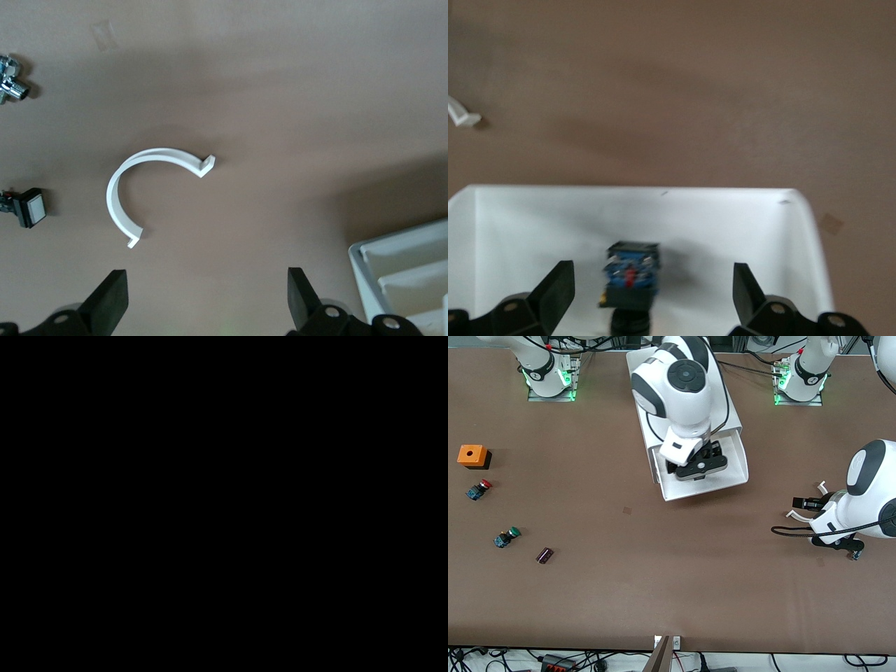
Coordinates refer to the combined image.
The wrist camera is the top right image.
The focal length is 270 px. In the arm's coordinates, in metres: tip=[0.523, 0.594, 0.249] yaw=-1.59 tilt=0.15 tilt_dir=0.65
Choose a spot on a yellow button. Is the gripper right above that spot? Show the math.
Yellow button: at (602, 298)
Spot straight below the gripper: (661, 252)
Gap right in the picture ≈ -0.041 m
Gap up in the picture ≈ -0.031 m
Picture right, in the arm's axes = (cos(yaw), sin(yaw)) = (cos(-1.59), sin(-1.59)) = (-0.019, -1.000)
Picture up, in the arm's axes = (-sin(yaw), cos(yaw)) = (1.000, -0.019)
Move = gap right × picture right + gap up × picture up = -0.041 × (-0.019, -1.000) + (-0.031) × (1.000, -0.019) = (-0.030, 0.042) m
Goal = tip + move = (0.523, 0.594) + (-0.030, 0.042) = (0.493, 0.636) m
Length of the move = √((-0.030)² + 0.042²) = 0.052 m
Lined up (within 0.02 m)? 0.052 ≥ 0.02, so no
